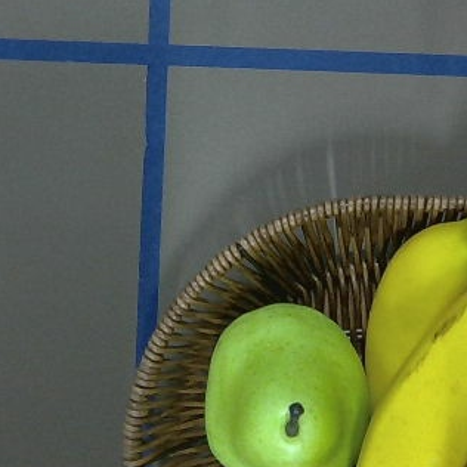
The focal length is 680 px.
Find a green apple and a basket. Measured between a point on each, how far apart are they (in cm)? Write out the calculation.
Green apple: pixel (287, 411), depth ~ 24.0 cm
Basket: pixel (322, 256), depth ~ 31.4 cm
Offset across the image ~ 4.6 cm
Depth offset = 31.4 - 24.0 = 7.4 cm
Distance = sqrt(offset across the image**2 + depth offset**2) = sqrt(4.6**2 + 7.4**2) = 8.7 cm
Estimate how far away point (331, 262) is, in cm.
31.5
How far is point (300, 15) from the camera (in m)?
0.33
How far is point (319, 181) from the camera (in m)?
0.33
